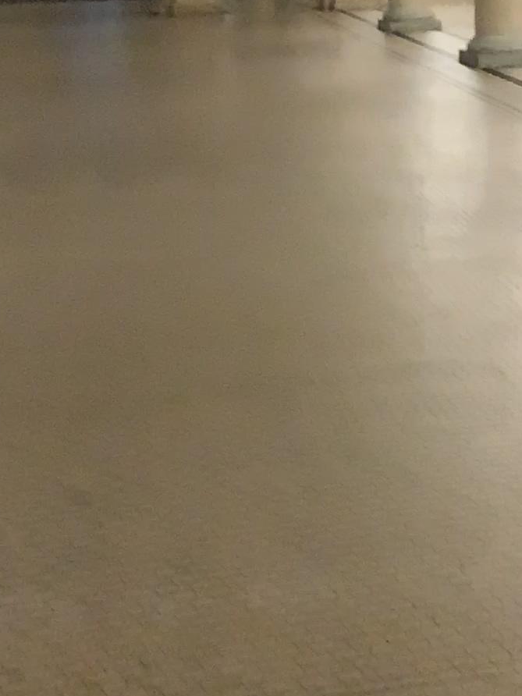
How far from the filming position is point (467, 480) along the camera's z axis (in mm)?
3331

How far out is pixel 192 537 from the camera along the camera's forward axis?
311cm

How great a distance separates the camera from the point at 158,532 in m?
3.15

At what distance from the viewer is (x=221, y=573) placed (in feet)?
9.63

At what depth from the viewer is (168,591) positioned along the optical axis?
287 centimetres

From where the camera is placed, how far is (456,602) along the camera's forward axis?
275 centimetres

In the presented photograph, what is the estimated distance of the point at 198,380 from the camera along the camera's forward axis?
13.6 ft
